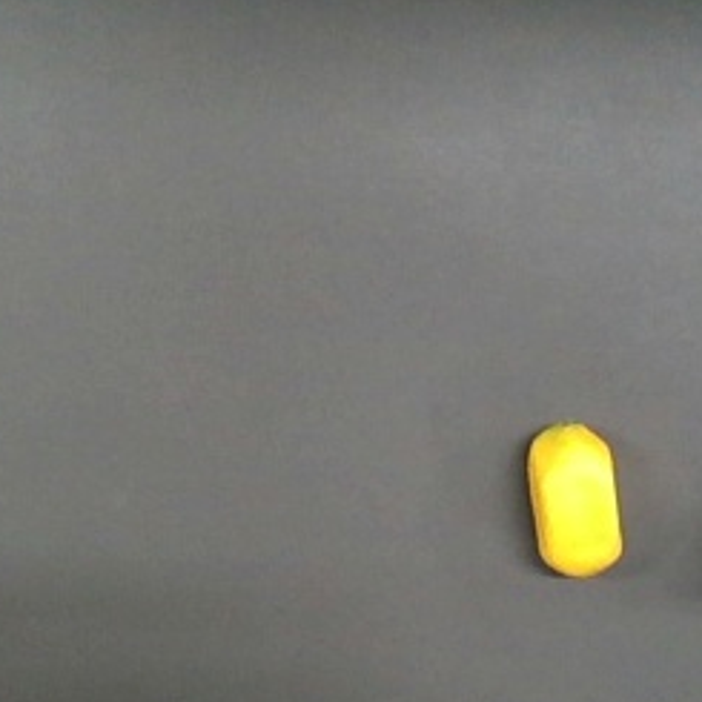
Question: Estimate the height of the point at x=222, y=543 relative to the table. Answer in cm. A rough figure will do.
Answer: It's 0 cm up.

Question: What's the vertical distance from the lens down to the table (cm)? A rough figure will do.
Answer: The camera is at 60 cm.

